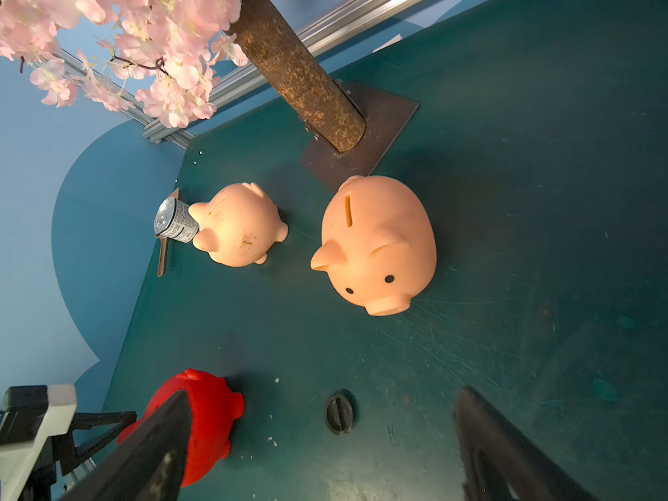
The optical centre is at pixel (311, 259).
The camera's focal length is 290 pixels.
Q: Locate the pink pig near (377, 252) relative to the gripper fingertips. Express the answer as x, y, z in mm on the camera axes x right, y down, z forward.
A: [48, -47, 130]
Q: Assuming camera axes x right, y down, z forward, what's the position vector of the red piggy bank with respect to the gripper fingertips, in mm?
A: [-119, 126, 255]
